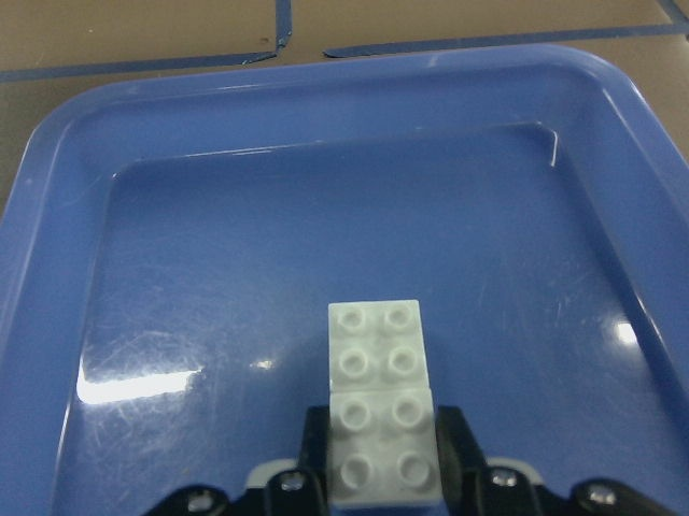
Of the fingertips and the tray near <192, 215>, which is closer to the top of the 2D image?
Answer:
the tray near <192, 215>
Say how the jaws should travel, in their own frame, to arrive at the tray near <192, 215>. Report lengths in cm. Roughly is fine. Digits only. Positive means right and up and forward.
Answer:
(-8, 7, 7)
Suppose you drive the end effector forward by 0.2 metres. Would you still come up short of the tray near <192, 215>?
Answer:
no
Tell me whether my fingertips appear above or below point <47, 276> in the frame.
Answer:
below
